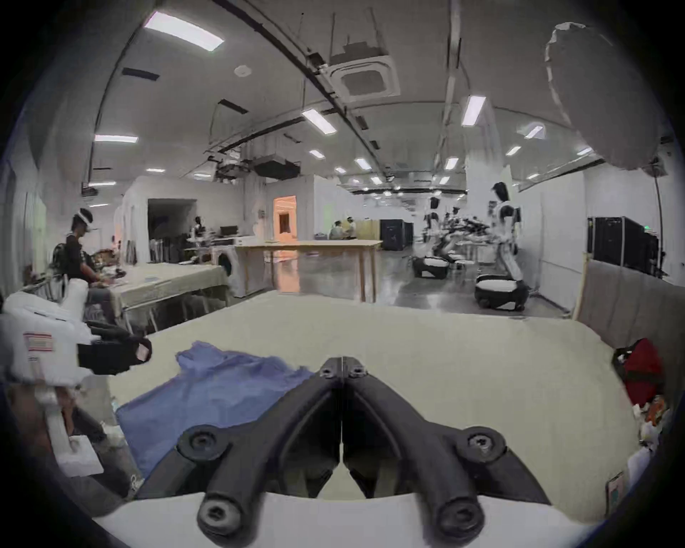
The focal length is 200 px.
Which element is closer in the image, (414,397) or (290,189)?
(414,397)

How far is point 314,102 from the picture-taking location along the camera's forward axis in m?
4.14

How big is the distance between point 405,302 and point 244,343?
211.8 centimetres

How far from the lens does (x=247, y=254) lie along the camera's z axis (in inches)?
99.68

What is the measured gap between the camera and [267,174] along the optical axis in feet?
21.15

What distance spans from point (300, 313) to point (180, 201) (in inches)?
284.07

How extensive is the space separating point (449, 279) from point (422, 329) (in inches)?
123.43

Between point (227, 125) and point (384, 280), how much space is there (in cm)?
694.2

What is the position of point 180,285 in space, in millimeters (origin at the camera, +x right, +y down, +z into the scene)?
(-1400, 97, 1388)

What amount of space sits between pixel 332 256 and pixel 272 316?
631.2 cm

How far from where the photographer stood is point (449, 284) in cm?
318.0

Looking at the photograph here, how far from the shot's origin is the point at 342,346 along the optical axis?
686mm

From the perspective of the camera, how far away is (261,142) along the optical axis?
6.50 m

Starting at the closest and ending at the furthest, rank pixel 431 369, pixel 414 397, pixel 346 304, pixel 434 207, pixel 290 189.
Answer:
pixel 414 397 → pixel 431 369 → pixel 346 304 → pixel 434 207 → pixel 290 189

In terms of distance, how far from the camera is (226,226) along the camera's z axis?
6708 mm

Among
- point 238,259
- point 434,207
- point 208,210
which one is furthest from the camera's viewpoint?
point 208,210

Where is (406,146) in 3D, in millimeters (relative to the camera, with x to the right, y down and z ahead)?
(2796, -5573, 7439)

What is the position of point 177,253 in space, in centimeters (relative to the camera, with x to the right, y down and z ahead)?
(-559.3, -71.8, 533.7)

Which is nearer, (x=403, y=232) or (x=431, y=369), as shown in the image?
(x=431, y=369)

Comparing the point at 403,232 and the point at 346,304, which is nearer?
the point at 346,304

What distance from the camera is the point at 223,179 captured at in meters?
6.35

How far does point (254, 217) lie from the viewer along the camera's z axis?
7198mm

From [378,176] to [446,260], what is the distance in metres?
5.79
